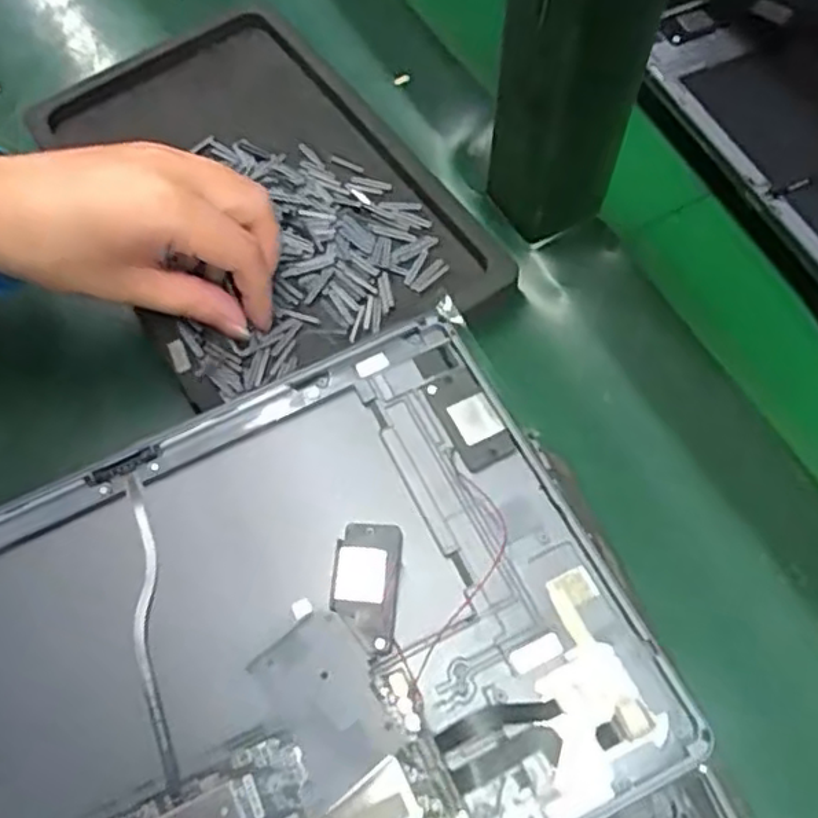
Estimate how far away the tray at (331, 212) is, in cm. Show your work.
Endpoints: (180, 39), (356, 345)
Real span ≈ 18.0 cm
Span in the image = √((356 − 180)² + (345 − 39)²) = 353 px
Focal length ≈ 790 px
Distance from the camera = focal length × real span ÷ span in the image = 790 × 18.0 ÷ 353 = 40.3 cm
